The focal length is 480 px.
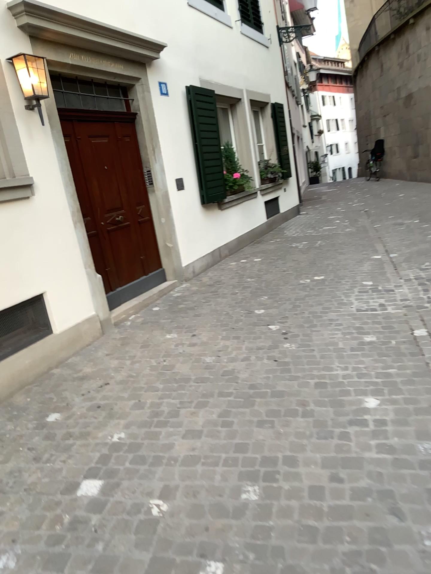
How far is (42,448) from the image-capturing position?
107 inches

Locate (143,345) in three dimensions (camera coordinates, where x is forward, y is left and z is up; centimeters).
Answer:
(411, 62, -52)

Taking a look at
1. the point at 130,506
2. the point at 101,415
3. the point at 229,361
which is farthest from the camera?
the point at 229,361

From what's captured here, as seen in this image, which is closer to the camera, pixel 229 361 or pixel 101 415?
pixel 101 415

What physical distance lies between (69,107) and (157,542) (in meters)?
3.94

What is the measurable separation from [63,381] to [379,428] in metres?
2.29

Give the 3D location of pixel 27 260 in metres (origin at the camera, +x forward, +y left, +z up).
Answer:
(3.72, 1.47, 0.20)

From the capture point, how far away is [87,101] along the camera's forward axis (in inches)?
186

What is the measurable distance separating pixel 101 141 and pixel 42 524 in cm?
377

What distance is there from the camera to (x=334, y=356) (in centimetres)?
340

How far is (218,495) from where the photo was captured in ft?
7.06

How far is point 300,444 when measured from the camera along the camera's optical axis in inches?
95.9

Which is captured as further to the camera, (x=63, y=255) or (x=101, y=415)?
(x=63, y=255)

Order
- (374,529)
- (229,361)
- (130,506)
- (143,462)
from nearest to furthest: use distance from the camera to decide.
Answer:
(374,529) → (130,506) → (143,462) → (229,361)

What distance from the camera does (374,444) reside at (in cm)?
236

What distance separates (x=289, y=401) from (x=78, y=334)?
7.02 feet

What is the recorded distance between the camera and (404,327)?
3.73 m

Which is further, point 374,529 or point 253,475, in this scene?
point 253,475

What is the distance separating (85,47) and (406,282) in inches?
152

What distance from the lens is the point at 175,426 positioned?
2.75m

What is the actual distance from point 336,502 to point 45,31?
4037 mm

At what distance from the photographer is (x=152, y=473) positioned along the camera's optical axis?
2369 millimetres

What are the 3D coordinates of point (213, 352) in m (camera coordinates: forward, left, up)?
(3.76, 0.02, -0.53)
